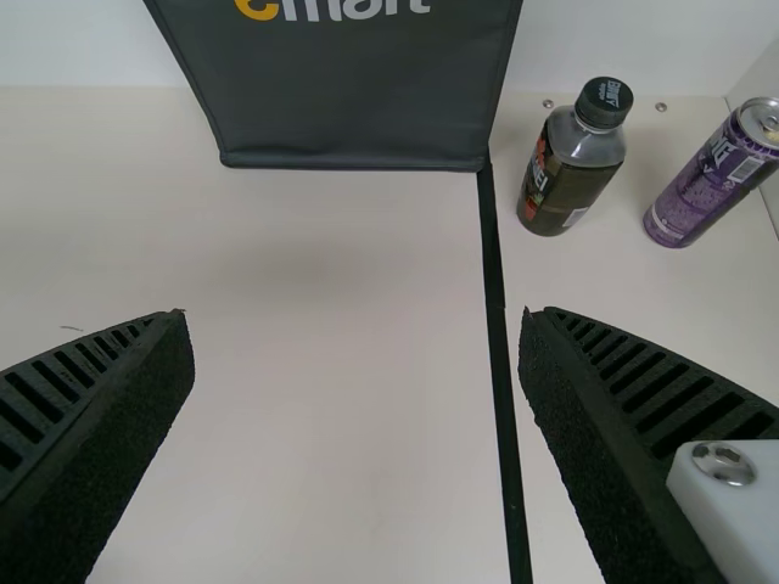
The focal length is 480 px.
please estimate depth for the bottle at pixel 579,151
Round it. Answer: It's 0.40 metres away.
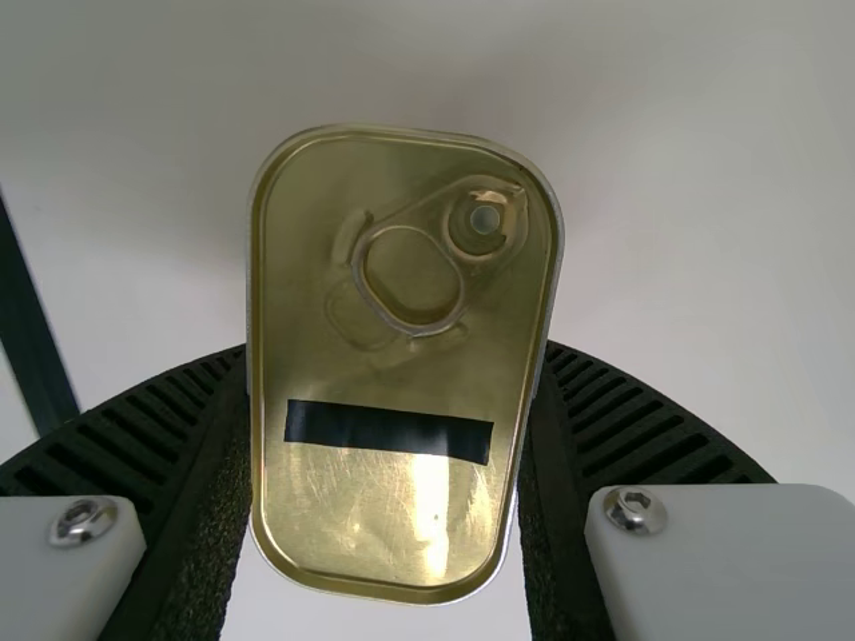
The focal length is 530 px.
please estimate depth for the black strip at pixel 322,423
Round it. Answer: It's 0.10 metres away.
